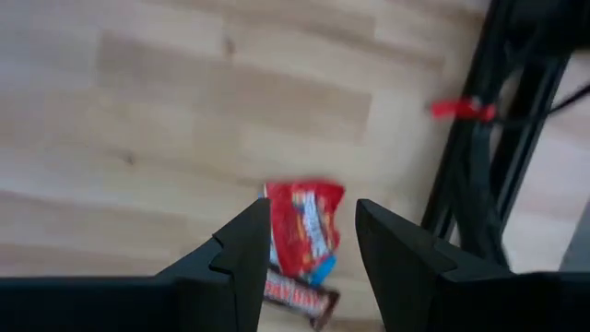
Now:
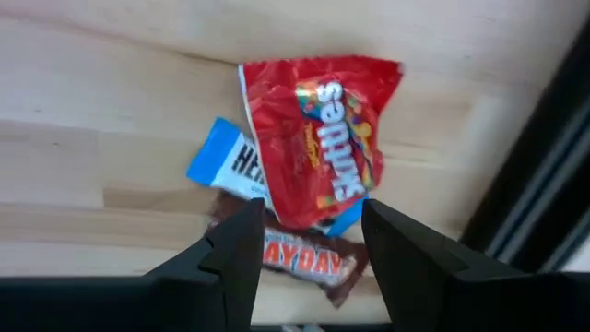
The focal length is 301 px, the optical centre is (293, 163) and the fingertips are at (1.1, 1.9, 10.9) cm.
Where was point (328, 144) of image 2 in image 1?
[305, 225]
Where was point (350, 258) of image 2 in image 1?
[325, 297]
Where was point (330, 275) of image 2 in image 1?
[312, 308]
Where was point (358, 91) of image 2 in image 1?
[321, 200]
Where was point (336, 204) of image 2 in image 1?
[313, 260]
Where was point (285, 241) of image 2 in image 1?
[284, 284]
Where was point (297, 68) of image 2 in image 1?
[293, 187]
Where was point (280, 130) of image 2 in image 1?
[284, 218]
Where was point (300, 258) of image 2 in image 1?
[294, 295]
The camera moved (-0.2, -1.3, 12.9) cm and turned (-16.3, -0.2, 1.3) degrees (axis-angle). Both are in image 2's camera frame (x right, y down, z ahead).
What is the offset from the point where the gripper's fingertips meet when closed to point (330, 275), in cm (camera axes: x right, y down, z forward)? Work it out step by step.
Match in image 1: (312, 308)
Lens distortion: small
Corrected for the turn = (312, 308) rotated by (16.3, 0.2, -1.3) degrees = (313, 213)
Parallax in y = 213 − 275 = -62 px
Pixels from centre = 213 − 163 = 50 px
Depth = (focal length × move down − pixels from centre × move ahead) / parallax = (301 × (-1.3) − 50 × 12.9) / (-62) = (-391.3 − 645) / (-62) = -1036.3 / (-62) = 16.7 cm
Right of the camera = (x − centre x) × depth / focal length = (330 − 293) × 16.7 / 301 = 2.1 cm
Down from the camera = (y − centre y) × depth / focal length = (275 − 163) × 16.7 / 301 = 6.2 cm
Offset = (right, down, depth) − fingertips = (2.1, 6.2, 16.7) − (1.1, 1.9, 10.9) = (1.0, 4.3, 5.8) cm
Between the fingers? no
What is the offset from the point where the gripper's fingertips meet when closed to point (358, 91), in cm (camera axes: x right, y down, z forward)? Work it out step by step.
Match in image 1: (321, 200)
Lens distortion: small
Corrected for the turn = (321, 200) rotated by (16.3, 0.2, -1.3) degrees = (322, 113)
Parallax in x = 322 − 358 = -36 px
Pixels from centre = 322 − 293 = 29 px
Depth = (focal length × move right − pixels from centre × move ahead) / parallax = (301 × (-0.2) − 29 × 12.9) / (-36) = (-60.2 − 374.1) / (-36) = -434.3 / (-36) = 12.1 cm
Right of the camera = (x − centre x) × depth / focal length = (358 − 293) × 12.1 / 301 = 2.6 cm
Down from the camera = (y − centre y) × depth / focal length = (91 − 163) × 12.1 / 301 = -2.9 cm
Offset = (right, down, depth) − fingertips = (2.6, -2.9, 12.1) − (1.1, 1.9, 10.9) = (1.5, -4.8, 1.2) cm
Between the fingers? no
